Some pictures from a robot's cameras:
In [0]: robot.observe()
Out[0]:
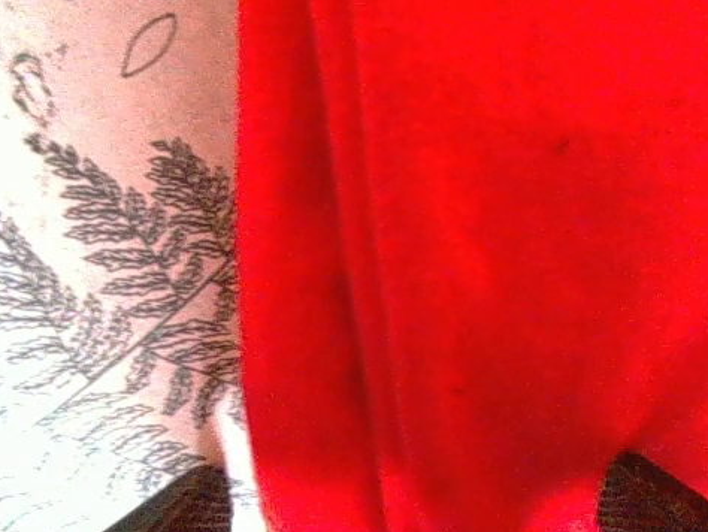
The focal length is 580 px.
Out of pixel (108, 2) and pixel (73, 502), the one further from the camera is pixel (73, 502).
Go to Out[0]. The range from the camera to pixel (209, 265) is eight centimetres.
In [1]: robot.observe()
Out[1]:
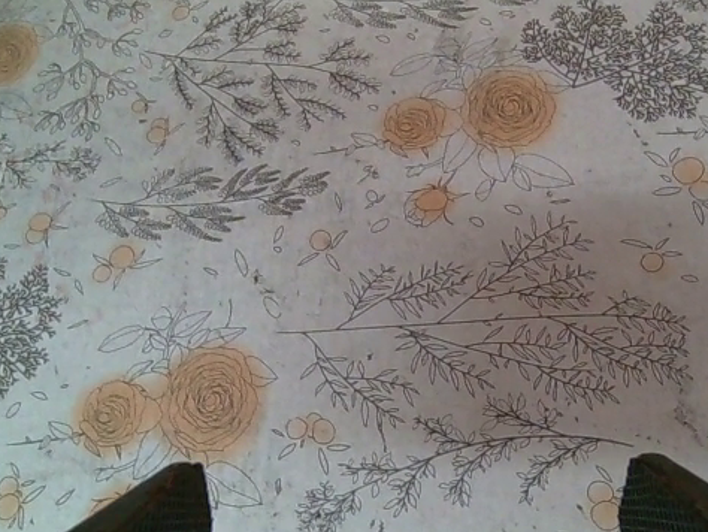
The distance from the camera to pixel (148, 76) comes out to twenty-nine centimetres.
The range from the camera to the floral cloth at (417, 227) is twenty-four centimetres.
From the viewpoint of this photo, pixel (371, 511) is twenty centimetres away.
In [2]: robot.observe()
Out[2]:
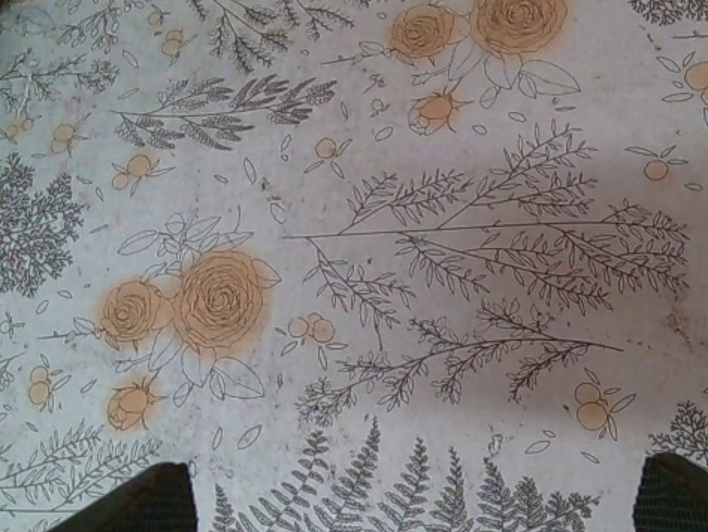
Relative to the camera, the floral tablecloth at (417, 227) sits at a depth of twenty-three centimetres.
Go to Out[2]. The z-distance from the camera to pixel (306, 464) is twenty-two centimetres.
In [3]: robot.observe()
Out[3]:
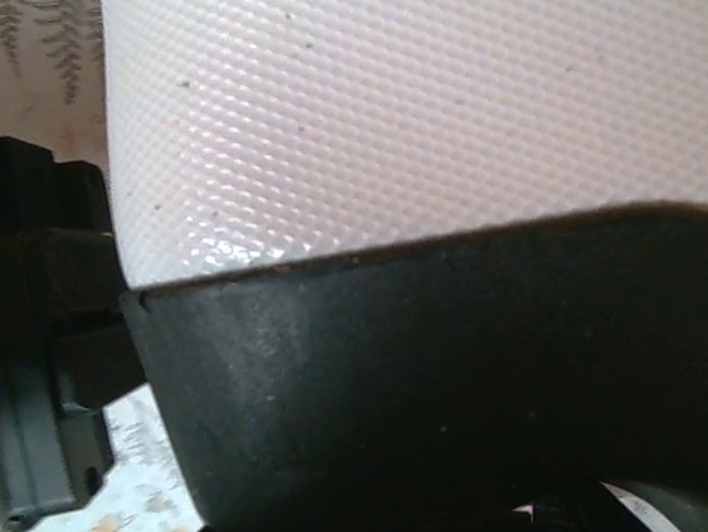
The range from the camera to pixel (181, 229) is six centimetres.
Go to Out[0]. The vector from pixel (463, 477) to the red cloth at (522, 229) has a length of four centimetres.
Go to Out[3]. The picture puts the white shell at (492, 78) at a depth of five centimetres.
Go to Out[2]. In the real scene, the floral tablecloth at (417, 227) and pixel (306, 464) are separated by ten centimetres, point to point.
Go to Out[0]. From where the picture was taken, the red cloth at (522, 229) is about seven centimetres away.
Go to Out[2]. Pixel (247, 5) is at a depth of twenty-eight centimetres.
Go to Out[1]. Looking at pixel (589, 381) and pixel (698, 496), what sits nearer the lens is pixel (698, 496).
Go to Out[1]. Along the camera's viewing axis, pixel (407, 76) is twenty-six centimetres out.
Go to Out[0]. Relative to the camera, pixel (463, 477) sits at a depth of nine centimetres.
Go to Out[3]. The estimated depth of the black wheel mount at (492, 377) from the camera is five centimetres.
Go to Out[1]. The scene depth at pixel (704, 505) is seven centimetres.
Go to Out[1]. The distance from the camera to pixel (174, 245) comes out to twenty-six centimetres.
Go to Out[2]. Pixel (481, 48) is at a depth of twenty-four centimetres.
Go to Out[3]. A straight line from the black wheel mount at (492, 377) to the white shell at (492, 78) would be three centimetres long.
